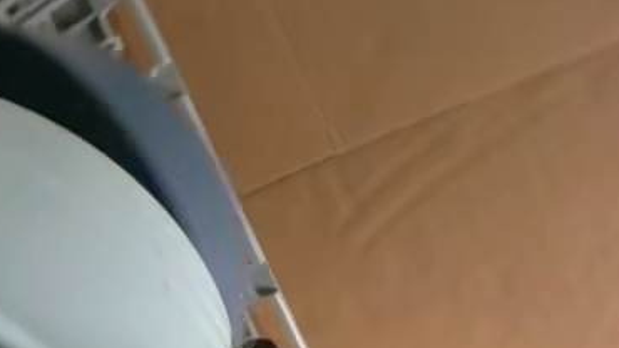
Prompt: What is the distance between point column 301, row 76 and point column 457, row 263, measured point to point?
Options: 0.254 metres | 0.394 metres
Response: 0.254 metres

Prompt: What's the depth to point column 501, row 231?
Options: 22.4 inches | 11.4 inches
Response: 22.4 inches

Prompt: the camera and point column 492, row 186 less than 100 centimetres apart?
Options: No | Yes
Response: Yes

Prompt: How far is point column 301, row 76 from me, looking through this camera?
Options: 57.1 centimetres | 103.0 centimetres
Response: 57.1 centimetres

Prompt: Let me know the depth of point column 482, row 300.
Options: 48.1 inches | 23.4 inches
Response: 23.4 inches

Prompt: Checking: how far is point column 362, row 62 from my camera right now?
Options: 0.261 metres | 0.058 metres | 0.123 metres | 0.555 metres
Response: 0.555 metres

